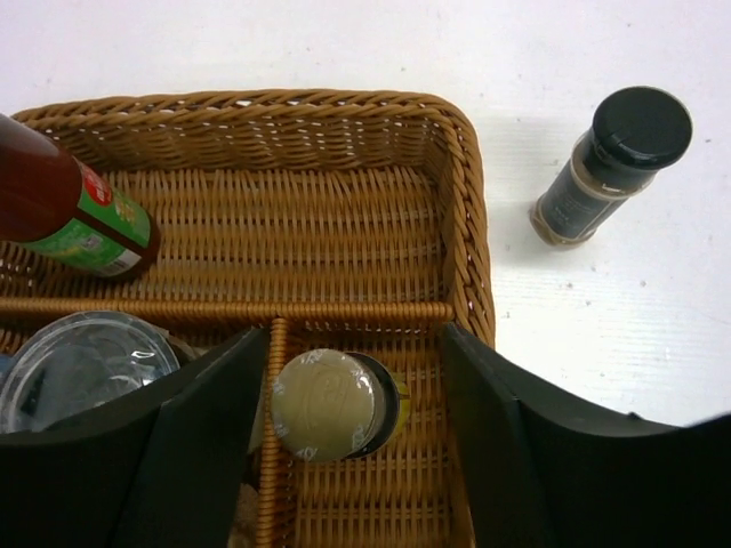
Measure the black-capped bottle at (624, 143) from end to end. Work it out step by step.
Actual size ≈ 10.6 cm
Edges: (533, 224), (675, 99)
Size in the image = √((675 − 533)² + (224 − 99)²) = 189 px
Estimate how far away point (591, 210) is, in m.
0.24
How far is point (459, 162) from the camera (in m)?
0.24
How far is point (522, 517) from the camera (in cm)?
7.5
